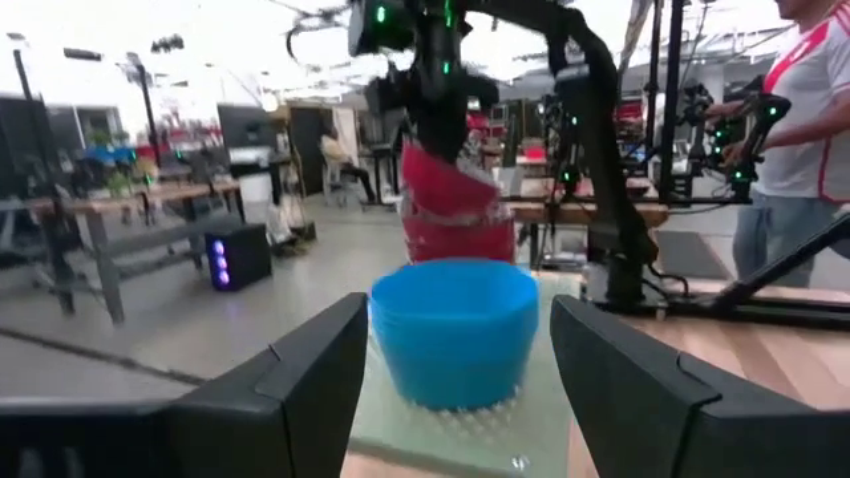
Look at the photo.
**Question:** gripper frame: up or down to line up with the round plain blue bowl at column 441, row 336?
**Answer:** Down

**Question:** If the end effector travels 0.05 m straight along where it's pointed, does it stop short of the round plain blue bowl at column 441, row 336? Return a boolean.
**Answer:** True

